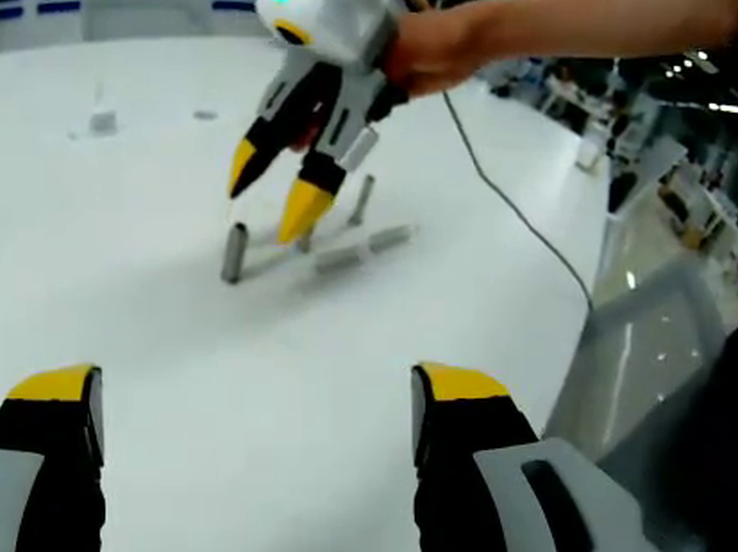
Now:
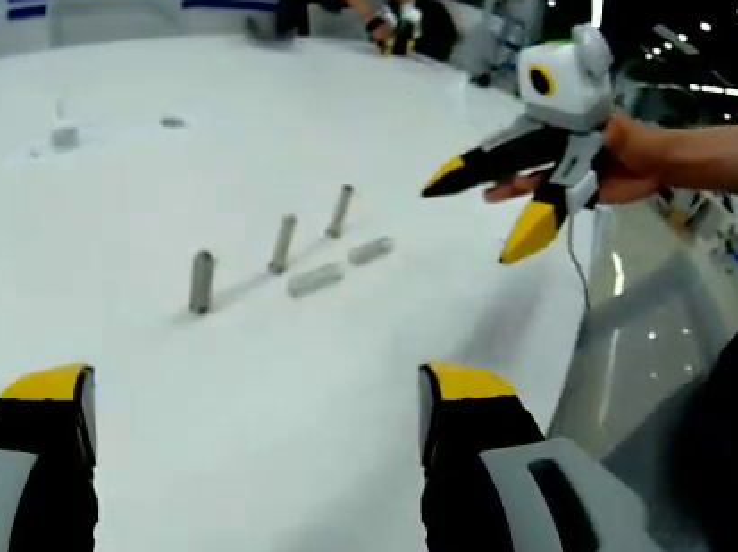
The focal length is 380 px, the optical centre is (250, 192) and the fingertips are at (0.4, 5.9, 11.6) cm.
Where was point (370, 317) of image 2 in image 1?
[388, 298]
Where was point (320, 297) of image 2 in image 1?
[343, 279]
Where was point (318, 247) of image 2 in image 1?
[341, 231]
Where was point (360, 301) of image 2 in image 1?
[379, 286]
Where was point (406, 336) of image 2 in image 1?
[421, 319]
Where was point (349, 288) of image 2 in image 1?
[369, 273]
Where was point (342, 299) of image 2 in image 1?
[362, 280]
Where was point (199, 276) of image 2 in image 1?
[232, 246]
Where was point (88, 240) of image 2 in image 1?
[123, 216]
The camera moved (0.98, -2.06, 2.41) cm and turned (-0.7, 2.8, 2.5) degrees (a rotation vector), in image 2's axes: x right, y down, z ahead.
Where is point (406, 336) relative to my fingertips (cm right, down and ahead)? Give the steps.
Match in image 1: (421, 319)
Lens distortion: too large to triangulate
Estimated depth ≈ 28.4 cm
Right of the camera ≈ 13.1 cm
Down from the camera ≈ 12.1 cm
Offset = (right, down, depth) - fingertips = (13.1, 12.1, 28.4) - (0.4, 5.9, 11.6) = (12.7, 6.2, 16.8) cm
Would the fingertips close on that exact spot? no
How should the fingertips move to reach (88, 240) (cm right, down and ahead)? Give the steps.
Match in image 1: (123, 216)
Lens distortion: too large to triangulate
Estimated depth ≈ 32.7 cm
Right of the camera ≈ -15.0 cm
Down from the camera ≈ 4.4 cm
Offset = (right, down, depth) - fingertips = (-15.0, 4.4, 32.7) - (0.4, 5.9, 11.6) = (-15.4, -1.5, 21.1) cm
Would the fingertips close on that exact spot? no
